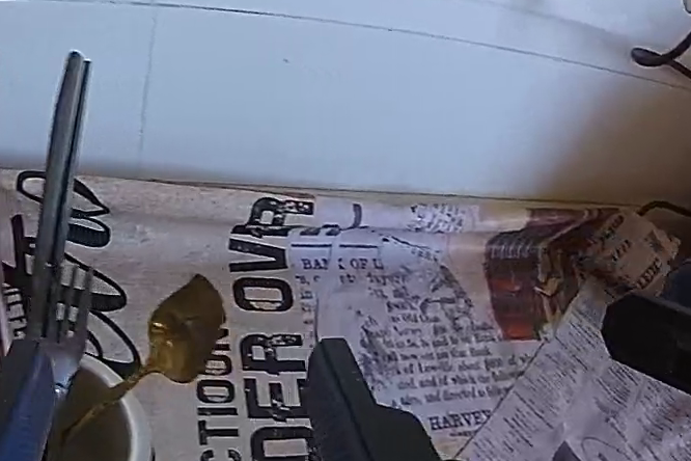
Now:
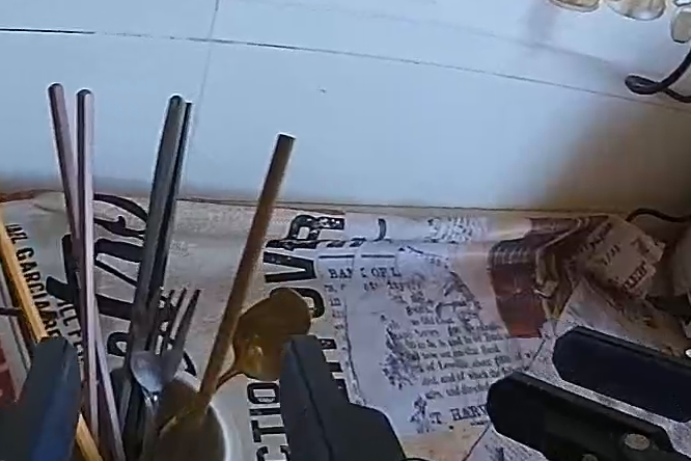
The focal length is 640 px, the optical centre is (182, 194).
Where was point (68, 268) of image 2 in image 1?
[16, 251]
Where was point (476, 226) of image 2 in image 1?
[467, 215]
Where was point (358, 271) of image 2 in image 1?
[335, 262]
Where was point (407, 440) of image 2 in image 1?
hidden
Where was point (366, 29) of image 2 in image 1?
out of view
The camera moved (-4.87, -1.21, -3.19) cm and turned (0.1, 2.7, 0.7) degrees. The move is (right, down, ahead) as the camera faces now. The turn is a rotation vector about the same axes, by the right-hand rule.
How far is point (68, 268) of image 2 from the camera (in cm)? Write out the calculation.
In image 1: (16, 251)
Lens distortion: small
Without the rotation = (16, 251) rotated by (-0.1, -2.7, -0.7) degrees = (-16, 255)
Shift in x = -16 − 68 = -84 px
Pixels from centre = -16 − 182 = -198 px
Depth = (focal length × move right − pixels from centre × move ahead) / shift = (640 × (-4.87) − (-198) × (-3.19)) / (-84) = (-3116.8 − 631.62) / (-84) = -3748.42 / (-84) = 44.6 cm
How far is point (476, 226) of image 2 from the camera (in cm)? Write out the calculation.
In image 1: (467, 215)
Lens distortion: too large to triangulate
Estimated depth ≈ 46.8 cm
